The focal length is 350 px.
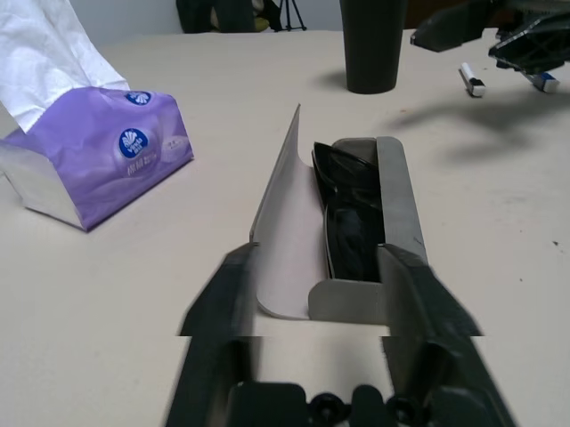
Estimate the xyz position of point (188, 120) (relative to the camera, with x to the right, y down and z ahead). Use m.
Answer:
(-0.115, -0.113, 0.410)

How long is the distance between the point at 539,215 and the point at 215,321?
214 millimetres

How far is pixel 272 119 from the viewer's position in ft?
1.252

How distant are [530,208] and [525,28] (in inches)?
5.57

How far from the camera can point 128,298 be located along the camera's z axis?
0.194 m

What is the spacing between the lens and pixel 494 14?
0.846 feet

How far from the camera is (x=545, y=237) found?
0.191 meters

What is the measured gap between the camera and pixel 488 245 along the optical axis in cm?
19.2

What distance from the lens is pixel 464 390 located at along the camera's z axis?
60mm

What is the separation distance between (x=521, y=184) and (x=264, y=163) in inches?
7.64

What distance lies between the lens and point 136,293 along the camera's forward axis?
19.6cm

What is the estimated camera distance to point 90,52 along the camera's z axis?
291 millimetres

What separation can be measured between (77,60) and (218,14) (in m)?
1.432

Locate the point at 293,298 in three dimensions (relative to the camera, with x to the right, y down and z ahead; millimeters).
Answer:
(4, 42, 177)

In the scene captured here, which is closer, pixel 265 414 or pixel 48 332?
pixel 265 414

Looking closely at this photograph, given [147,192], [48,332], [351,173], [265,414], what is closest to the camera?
[265,414]

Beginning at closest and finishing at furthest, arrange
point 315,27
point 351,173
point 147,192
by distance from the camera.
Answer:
point 351,173 < point 147,192 < point 315,27

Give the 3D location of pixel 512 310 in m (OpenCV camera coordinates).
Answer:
(0.105, 0.044, 0.157)

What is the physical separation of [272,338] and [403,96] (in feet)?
1.077

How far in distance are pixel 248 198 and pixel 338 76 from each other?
0.303m

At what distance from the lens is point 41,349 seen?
6.78 inches

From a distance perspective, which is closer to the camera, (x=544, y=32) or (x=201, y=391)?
(x=201, y=391)

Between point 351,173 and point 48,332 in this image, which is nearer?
point 48,332
